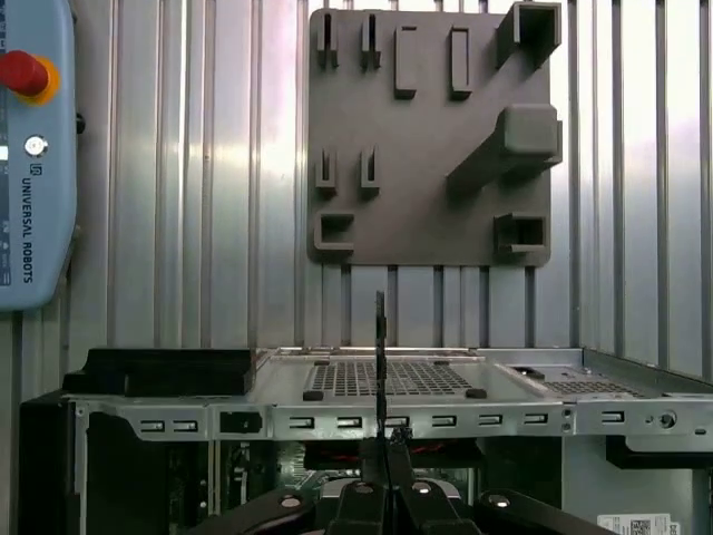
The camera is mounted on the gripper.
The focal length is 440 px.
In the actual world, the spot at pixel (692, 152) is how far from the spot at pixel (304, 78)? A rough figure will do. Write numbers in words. Thirty-five centimetres.
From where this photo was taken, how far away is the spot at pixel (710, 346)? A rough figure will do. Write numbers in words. Thirty-eight centimetres.
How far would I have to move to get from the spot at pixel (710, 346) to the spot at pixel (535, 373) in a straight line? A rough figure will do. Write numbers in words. Nineteen centimetres.
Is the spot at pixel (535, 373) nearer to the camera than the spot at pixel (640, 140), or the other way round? The spot at pixel (535, 373).
